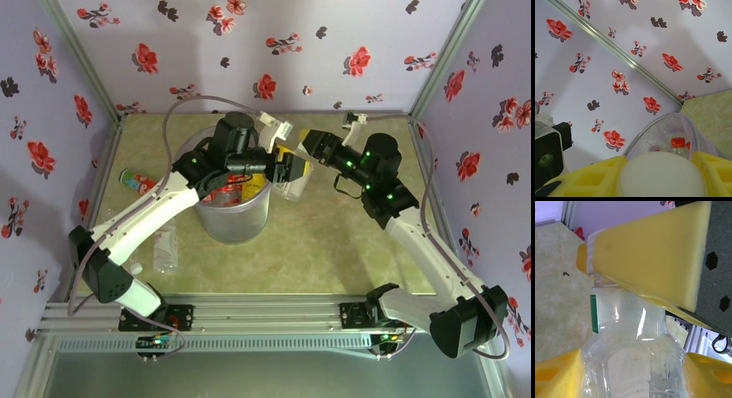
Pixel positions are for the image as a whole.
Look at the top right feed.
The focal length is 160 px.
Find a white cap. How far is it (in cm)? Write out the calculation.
Pixel: (661, 170)
Opposite edges: (620, 174), (701, 174)
Size in pixels = 701 - 620 = 81 px
Real size ≈ 3.7 cm
Distance from the camera = focal length · real size / size in pixels = 160 · 3.7 / 81 = 7.3 cm
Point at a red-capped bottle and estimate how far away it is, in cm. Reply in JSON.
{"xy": [678, 143], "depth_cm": 33.9}
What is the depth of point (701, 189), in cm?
6.5
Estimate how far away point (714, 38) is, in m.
0.535
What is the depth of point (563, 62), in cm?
72.5
